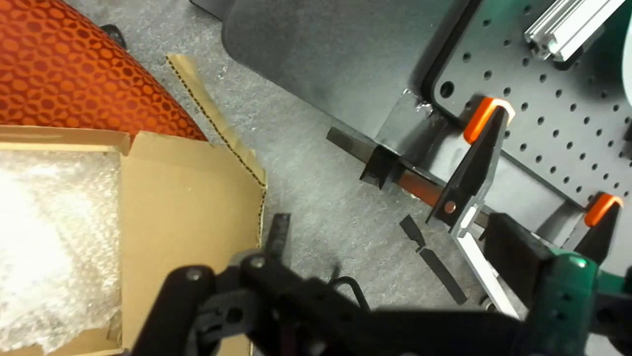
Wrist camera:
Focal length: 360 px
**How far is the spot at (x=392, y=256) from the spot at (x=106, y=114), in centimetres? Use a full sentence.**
In the real scene, the spot at (x=392, y=256) and the spot at (x=106, y=114) are separated by 107 centimetres, point to point.

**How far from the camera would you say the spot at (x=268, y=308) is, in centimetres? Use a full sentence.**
From where the picture was taken, the spot at (x=268, y=308) is about 10 centimetres away.

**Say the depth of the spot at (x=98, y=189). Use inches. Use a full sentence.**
Measured from the camera, the spot at (x=98, y=189) is 17 inches away.

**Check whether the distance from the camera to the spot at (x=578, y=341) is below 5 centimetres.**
No.

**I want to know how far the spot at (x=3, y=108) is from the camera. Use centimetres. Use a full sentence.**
The distance between the lens and the spot at (x=3, y=108) is 42 centimetres.

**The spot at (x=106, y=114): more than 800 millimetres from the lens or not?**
No.

